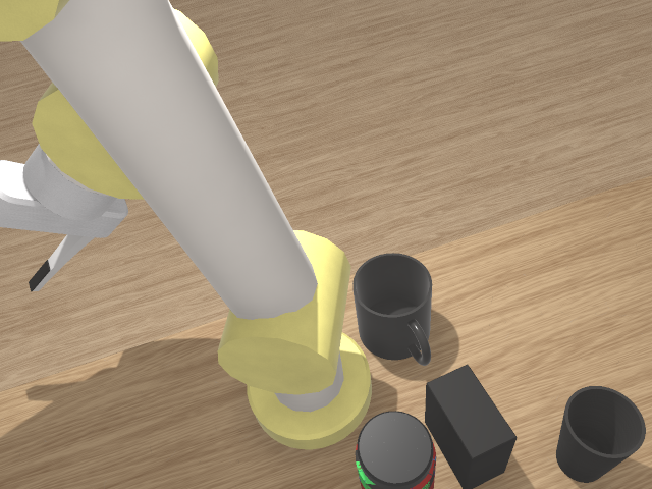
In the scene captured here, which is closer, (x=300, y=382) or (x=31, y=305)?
(x=300, y=382)

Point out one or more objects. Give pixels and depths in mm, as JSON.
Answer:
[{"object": "box", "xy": [468, 427], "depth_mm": 520}, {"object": "cup", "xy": [600, 431], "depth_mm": 567}, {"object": "mug", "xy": [394, 294], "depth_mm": 720}, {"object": "jar", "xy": [395, 452], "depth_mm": 471}]

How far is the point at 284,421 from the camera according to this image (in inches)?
23.90

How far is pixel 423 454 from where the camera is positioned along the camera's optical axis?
1.534ft

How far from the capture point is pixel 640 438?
0.496m

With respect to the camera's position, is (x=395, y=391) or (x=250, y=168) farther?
(x=395, y=391)

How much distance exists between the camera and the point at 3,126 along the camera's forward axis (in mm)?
2135

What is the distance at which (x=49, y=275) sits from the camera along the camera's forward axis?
0.593 m

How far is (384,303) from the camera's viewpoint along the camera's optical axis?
724mm

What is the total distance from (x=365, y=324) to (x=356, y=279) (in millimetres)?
51

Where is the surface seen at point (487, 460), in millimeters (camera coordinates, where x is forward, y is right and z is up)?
(525, 147, -197)

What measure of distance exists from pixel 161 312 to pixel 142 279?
0.445 ft

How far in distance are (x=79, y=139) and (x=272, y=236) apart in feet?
0.503

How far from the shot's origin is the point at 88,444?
0.653 metres

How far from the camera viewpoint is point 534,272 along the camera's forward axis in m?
0.732

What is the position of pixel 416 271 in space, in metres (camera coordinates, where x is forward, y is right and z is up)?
(0.662, 0.104, -0.031)

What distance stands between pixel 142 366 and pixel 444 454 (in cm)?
37.4

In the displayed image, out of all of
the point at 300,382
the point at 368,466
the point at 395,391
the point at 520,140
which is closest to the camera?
the point at 368,466
